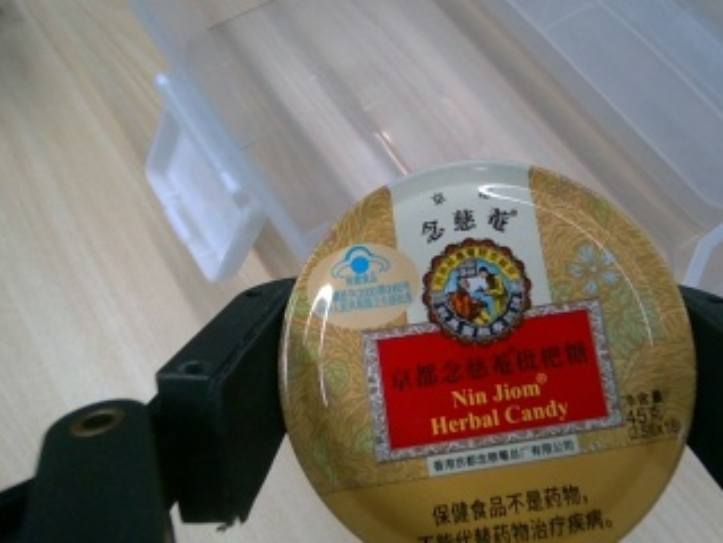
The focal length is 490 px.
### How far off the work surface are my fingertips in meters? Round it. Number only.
0.15

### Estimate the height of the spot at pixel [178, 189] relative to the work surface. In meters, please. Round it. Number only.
0.05

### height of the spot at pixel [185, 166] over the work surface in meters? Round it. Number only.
0.06

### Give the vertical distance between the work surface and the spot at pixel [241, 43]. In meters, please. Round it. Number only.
0.00

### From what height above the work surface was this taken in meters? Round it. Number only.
0.25

